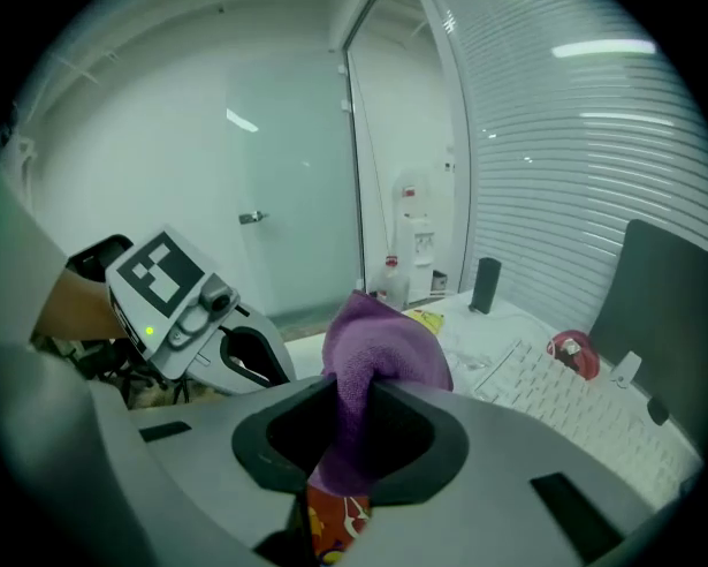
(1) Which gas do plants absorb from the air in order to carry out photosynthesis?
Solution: Plants absorb carbon dioxide from the air for photosynthesis.
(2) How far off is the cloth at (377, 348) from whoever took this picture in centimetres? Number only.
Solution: 10.2
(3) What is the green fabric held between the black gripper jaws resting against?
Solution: The fabric held between the black gripper jaws is purple rather than green.
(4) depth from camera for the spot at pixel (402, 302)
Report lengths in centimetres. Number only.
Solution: 177.8
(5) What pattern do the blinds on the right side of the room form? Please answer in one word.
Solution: Stripes
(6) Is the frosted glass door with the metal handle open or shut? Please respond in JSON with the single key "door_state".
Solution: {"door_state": "shut"}
